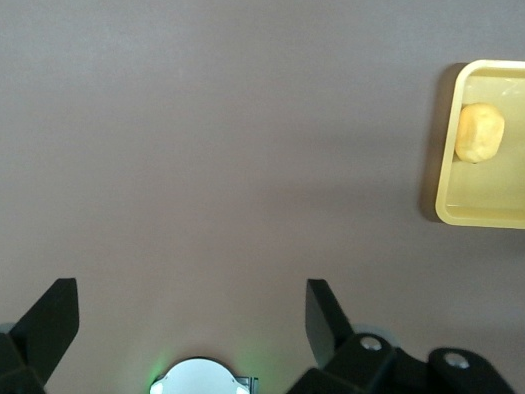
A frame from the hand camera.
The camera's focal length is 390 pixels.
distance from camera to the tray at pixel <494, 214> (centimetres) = 62
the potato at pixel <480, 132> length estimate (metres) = 0.09
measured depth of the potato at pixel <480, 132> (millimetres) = 571
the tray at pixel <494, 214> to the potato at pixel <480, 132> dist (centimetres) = 15
